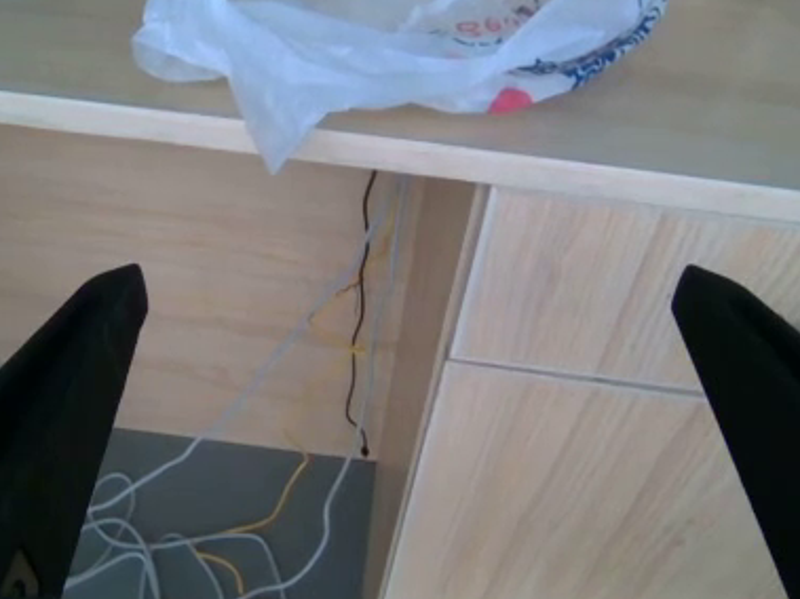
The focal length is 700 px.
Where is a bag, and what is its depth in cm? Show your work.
Position in the image: (484, 41)
Opposite edges: (134, 46), (636, 46)
Size in the image = 636 - 134 = 502 px
True size ≈ 27.5 cm
Depth = focal length × true size / size in the image = 700 × 27.5 / 502 = 38.3 cm
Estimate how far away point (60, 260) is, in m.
1.072
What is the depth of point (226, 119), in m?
0.353
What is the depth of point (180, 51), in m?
0.340
